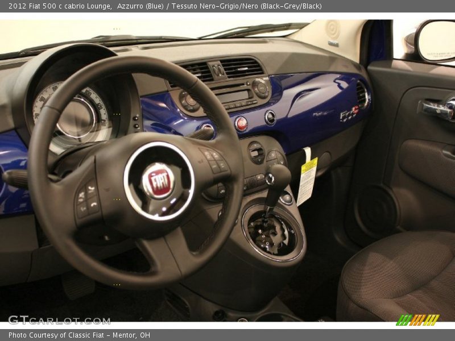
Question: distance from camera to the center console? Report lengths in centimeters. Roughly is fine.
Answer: 140 centimeters.

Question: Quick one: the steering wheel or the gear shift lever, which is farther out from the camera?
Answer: The gear shift lever.

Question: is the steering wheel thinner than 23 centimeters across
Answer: No.

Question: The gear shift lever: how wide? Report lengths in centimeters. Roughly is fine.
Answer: 4 centimeters.

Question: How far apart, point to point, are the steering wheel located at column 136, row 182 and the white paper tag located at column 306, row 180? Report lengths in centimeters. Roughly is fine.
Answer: 68 centimeters.

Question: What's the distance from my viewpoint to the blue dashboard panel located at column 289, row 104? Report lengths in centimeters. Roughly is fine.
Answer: 159 centimeters.

